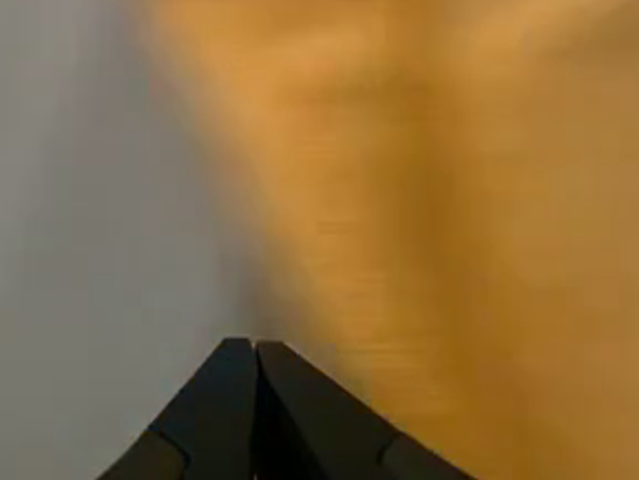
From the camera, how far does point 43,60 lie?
0.477 feet

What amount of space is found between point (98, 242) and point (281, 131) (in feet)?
0.14

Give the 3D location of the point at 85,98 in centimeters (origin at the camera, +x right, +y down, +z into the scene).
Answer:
(-4.9, -2.9, 14.3)

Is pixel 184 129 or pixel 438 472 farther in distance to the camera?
pixel 184 129

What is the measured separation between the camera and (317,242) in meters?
0.14

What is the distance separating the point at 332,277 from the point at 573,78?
0.219ft

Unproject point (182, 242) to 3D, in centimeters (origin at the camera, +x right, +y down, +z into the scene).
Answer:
(-2.6, 0.0, 13.5)

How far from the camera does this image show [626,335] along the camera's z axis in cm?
13.8

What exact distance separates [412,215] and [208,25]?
2.31 inches

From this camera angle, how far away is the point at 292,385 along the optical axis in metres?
0.09

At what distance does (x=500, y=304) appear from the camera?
136 mm

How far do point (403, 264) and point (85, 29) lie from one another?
8.3 centimetres

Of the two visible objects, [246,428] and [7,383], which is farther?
[7,383]

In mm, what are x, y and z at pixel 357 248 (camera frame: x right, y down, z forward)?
(6, 2, 137)

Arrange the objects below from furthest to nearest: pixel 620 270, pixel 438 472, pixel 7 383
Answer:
pixel 620 270
pixel 7 383
pixel 438 472

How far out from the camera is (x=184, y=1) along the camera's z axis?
15.3 centimetres

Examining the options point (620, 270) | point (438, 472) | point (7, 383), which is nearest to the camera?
point (438, 472)

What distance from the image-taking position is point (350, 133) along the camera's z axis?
145 millimetres

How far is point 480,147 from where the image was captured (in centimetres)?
14.7

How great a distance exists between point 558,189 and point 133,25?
9.3 cm

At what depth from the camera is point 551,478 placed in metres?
0.13

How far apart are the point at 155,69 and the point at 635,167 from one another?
0.10 meters

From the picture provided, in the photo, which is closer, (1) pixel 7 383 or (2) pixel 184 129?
(1) pixel 7 383
